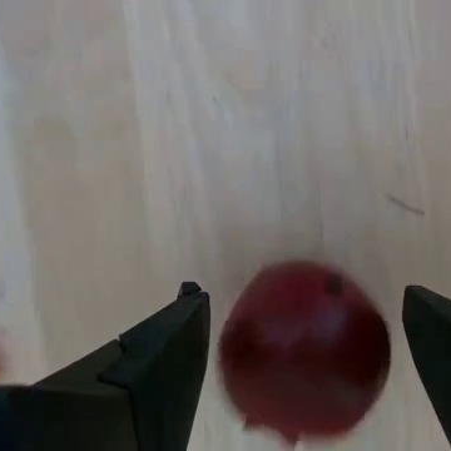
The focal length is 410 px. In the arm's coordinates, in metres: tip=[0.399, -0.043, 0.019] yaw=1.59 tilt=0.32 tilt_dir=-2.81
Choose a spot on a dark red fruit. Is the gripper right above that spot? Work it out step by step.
Dark red fruit: pixel (303, 348)
Spot straight below the gripper: (304, 300)
Offset right in the picture ~ 0.000 m
Offset up in the picture ~ -0.009 m
Picture right, in the arm's axes = (cos(yaw), sin(yaw)) = (cos(1.59), sin(1.59)) = (-0.019, 1.000)
Picture up, in the arm's axes = (-sin(yaw), cos(yaw)) = (-1.000, -0.019)
Move = offset right * picture right + offset up * picture up = 0.000 * (-0.019, 1.000) + (-0.009) * (-1.000, -0.019) = (0.009, 0.000) m
Goal = tip + move = (0.399, -0.043) + (0.009, 0.000) = (0.408, -0.043) m
Length of the move = sqrt(0.009**2 + 0.000**2) = 0.009 m
Lined up (within 0.02 m)? 0.009 < 0.02, so yes
